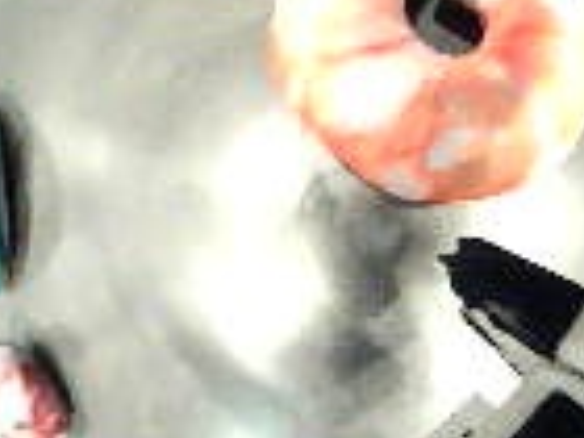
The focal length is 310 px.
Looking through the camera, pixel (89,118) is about 6 inches away.
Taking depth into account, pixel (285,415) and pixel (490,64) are 6 inches apart.
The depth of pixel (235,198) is 5 inches.
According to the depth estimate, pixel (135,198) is 5 inches from the camera.
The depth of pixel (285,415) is 5 inches.
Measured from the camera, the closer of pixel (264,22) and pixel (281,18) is pixel (281,18).
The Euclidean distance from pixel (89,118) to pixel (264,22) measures 4 inches.
